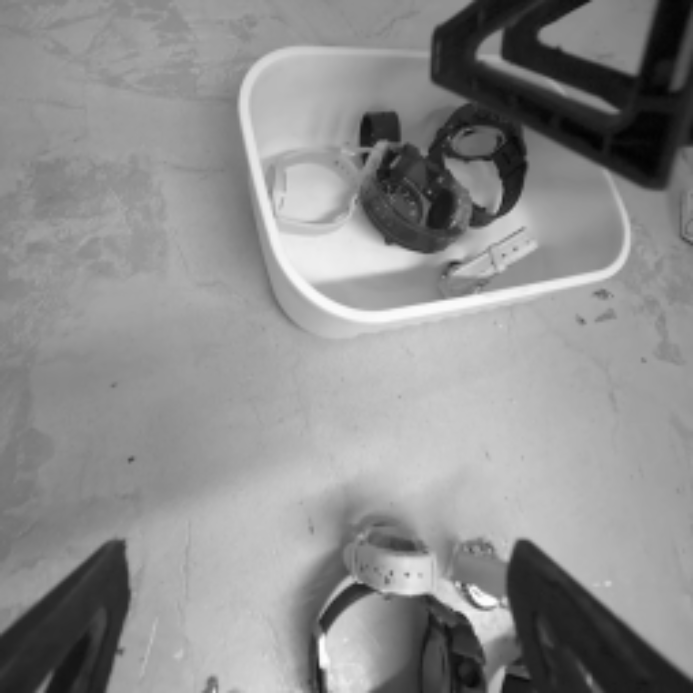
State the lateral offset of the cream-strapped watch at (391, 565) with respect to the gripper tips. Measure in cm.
right by 3.1
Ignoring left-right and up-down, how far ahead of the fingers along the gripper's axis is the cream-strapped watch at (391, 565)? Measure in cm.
4.6
